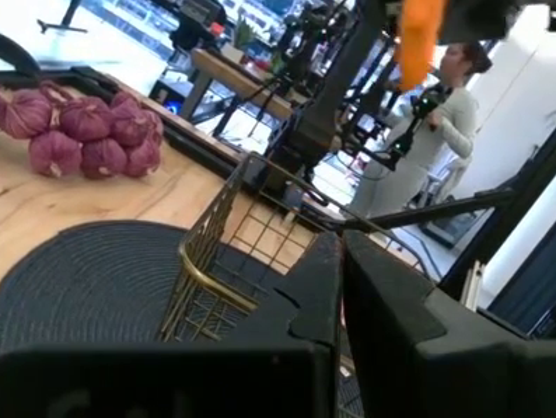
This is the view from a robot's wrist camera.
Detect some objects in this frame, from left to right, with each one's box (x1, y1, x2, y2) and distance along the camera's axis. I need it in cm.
1. wooden desk: [179, 49, 307, 121], 206.3 cm
2. green potted plant: [221, 17, 255, 63], 256.1 cm

